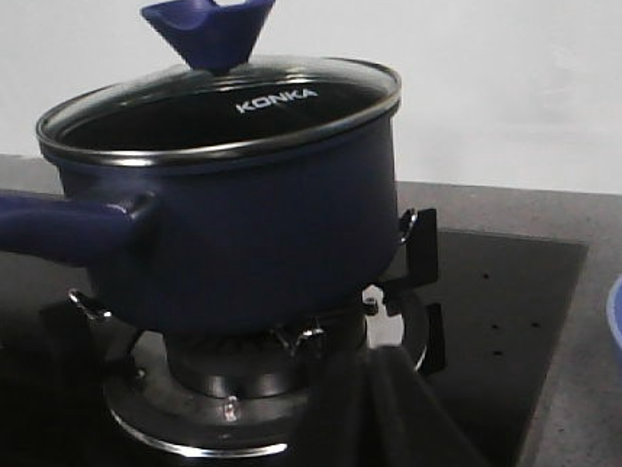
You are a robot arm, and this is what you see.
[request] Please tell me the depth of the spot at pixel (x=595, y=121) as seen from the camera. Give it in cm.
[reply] 53.6 cm
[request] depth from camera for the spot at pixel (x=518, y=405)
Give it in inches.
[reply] 13.2 in
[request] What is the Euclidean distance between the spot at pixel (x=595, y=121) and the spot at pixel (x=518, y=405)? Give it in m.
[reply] 0.291 m
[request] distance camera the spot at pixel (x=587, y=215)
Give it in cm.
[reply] 51.5 cm
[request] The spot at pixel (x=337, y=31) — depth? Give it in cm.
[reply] 60.2 cm
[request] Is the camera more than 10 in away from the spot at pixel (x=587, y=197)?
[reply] Yes
